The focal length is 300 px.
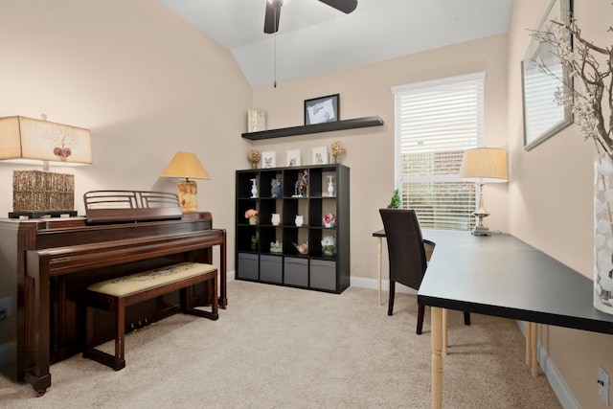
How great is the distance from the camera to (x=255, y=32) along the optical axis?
140 inches

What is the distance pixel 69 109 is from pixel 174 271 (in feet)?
4.85

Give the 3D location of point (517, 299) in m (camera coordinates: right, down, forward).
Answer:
(0.65, 0.29, 0.93)

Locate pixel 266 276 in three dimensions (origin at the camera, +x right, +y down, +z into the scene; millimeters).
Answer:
(-491, 888, 3746)

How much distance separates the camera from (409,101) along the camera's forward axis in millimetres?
3422

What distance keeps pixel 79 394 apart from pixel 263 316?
53.0 inches

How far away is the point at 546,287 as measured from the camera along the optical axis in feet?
3.49

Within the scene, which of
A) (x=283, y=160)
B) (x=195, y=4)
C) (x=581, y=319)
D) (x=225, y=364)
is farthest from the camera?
(x=283, y=160)

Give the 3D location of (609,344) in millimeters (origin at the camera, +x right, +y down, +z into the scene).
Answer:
(1092, 504, 1092)

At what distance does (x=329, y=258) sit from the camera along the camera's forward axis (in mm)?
3434

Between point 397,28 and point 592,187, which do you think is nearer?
point 592,187

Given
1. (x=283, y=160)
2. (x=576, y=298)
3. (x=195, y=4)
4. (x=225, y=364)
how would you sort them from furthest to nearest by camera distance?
(x=283, y=160), (x=195, y=4), (x=225, y=364), (x=576, y=298)

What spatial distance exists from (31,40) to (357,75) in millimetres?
3014

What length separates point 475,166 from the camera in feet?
8.29

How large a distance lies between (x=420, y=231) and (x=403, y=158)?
1410mm

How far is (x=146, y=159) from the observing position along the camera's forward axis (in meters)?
2.91

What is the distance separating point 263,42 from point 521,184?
3183 mm

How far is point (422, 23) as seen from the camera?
310 cm

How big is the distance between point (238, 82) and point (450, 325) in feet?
12.2

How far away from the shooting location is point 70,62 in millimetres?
2340

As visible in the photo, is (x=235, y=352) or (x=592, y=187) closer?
(x=592, y=187)

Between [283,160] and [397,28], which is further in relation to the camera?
[283,160]

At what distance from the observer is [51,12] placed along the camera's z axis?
2.23 m
